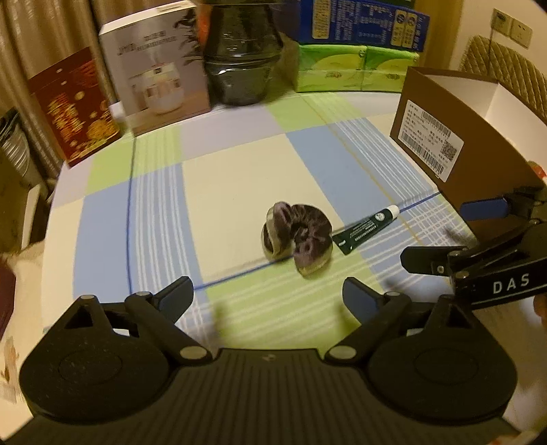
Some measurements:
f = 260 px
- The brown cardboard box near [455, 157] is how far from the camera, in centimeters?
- 23.5 centimeters
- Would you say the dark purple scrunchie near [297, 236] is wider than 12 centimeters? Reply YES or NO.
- NO
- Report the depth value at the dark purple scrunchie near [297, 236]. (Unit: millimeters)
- 215 millimeters
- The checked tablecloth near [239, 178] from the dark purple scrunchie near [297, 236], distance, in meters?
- 0.114 meters
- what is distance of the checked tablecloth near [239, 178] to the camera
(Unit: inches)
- 11.5 inches
